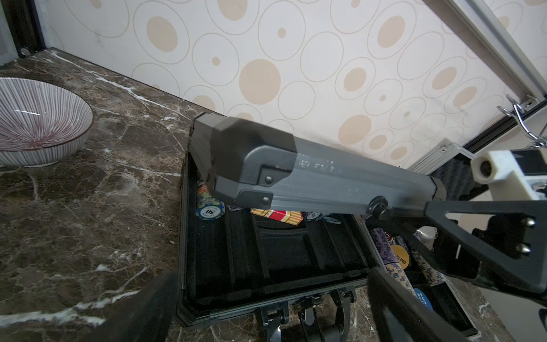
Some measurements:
the latch at pixel (273, 327) target offset from the jaw tips: right: 0.1 inches, then down: 5.9 inches, then forward: 2.1 inches
